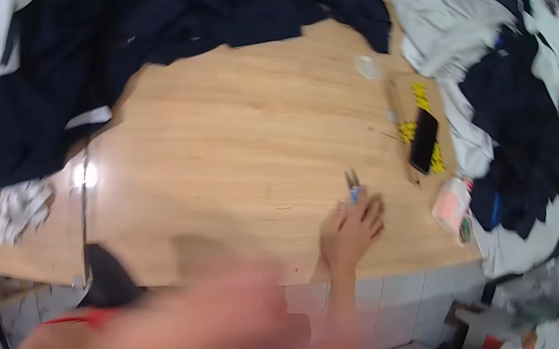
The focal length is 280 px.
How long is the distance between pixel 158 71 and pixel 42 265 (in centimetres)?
45.6

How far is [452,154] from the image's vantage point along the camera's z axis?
671mm

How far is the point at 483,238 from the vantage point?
0.727m

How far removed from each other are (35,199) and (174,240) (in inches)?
11.55

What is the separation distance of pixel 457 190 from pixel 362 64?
0.399 metres

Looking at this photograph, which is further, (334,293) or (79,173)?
(334,293)

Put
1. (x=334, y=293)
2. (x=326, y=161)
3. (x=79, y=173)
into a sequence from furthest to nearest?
(x=326, y=161), (x=334, y=293), (x=79, y=173)

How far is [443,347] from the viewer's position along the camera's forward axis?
166.6 centimetres

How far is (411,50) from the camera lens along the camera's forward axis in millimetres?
671

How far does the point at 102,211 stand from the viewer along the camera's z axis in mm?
440

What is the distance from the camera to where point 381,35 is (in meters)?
0.630

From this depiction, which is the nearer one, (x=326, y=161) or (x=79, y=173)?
(x=79, y=173)

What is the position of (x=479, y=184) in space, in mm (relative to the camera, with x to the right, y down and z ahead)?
(606, 10, 684)

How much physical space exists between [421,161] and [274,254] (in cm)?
41.8

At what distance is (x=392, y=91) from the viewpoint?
0.623 meters

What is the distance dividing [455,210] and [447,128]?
217 mm

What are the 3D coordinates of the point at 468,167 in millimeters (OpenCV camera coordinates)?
(549, -34, 676)

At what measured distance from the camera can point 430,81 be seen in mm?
671

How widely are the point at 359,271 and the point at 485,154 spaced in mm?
491

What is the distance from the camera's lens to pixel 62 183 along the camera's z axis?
0.412 meters

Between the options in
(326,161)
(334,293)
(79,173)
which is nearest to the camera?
(79,173)

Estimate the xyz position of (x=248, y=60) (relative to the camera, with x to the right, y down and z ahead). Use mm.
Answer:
(-57, -237, 543)
